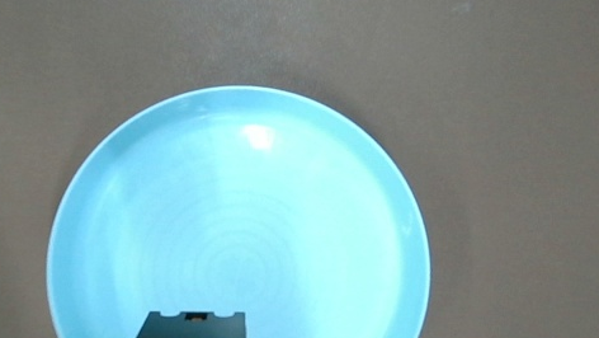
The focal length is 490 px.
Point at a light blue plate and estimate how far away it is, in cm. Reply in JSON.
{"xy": [231, 200], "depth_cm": 24.9}
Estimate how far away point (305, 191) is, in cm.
24.7
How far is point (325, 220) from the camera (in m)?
0.25
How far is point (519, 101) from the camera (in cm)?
24.6
